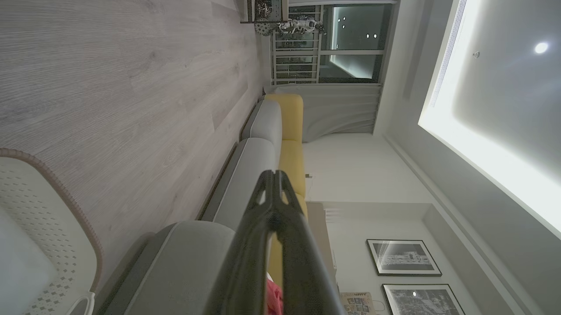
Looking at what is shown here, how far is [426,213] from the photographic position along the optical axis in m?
2.738

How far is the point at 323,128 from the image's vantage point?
4067 millimetres

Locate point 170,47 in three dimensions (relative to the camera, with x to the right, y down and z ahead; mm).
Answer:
(-452, -431, 881)

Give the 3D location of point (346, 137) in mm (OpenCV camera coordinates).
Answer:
(1359, -263, 4303)

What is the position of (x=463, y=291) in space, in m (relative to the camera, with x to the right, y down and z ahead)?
(1.841, 1.412, 2.011)

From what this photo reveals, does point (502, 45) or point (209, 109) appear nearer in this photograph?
point (209, 109)

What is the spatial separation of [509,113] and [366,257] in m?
2.233

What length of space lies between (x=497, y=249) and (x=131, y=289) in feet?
10.234

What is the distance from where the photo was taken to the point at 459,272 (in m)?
2.155

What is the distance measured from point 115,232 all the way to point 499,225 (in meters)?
3.177

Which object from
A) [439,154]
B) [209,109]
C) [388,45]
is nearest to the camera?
[209,109]

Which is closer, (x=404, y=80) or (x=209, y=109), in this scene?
(x=209, y=109)

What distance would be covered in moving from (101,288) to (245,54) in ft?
7.595

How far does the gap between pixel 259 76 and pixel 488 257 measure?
353.3 cm

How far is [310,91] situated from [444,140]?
2.185m

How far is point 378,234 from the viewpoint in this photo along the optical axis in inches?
102.60

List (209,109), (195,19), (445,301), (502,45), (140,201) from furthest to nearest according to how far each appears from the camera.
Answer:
(502,45)
(445,301)
(209,109)
(195,19)
(140,201)

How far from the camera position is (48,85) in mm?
421

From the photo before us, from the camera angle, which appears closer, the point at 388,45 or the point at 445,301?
the point at 445,301

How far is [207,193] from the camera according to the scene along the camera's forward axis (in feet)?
4.254

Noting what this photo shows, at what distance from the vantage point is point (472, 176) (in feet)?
8.175

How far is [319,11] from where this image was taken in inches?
139.03

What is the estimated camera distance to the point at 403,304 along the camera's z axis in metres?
1.921
